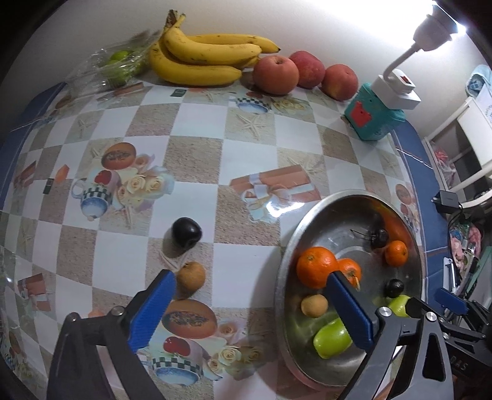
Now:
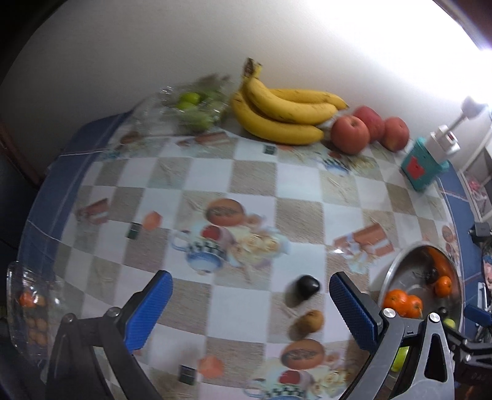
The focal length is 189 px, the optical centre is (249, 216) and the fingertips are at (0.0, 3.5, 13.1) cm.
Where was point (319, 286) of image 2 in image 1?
[199, 232]
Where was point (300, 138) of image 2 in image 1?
[213, 78]
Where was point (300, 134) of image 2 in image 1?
[213, 75]
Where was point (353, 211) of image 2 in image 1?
[265, 149]
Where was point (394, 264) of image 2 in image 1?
[313, 213]
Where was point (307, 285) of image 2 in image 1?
[183, 229]
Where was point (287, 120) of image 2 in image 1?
[199, 62]
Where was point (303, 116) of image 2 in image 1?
[216, 55]
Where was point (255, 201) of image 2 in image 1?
[148, 142]
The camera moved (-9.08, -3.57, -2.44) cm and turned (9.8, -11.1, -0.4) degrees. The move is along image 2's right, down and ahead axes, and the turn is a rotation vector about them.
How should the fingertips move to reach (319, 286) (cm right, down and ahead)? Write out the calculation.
In image 1: (199, 232)
Lens distortion: too large to triangulate
Depth by eye ~ 18.7 cm
Right of the camera ~ 7.7 cm
Down from the camera ~ 7.6 cm
From the fingertips = (right, down, depth) - fingertips = (7.7, 7.6, 18.7) - (0.0, 3.5, 13.1) = (7.7, 4.1, 5.6) cm
Is that point where the fingertips would close? no
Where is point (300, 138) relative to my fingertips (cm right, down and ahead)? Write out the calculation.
In image 1: (213, 78)
Lens distortion: too large to triangulate
Depth by eye ~ 28.7 cm
Right of the camera ~ 8.5 cm
Down from the camera ~ -13.0 cm
From the fingertips = (right, down, depth) - fingertips = (8.5, -13.0, 28.7) - (0.0, 3.5, 13.1) = (8.5, -16.5, 15.6) cm
Is that point where the fingertips would close? no
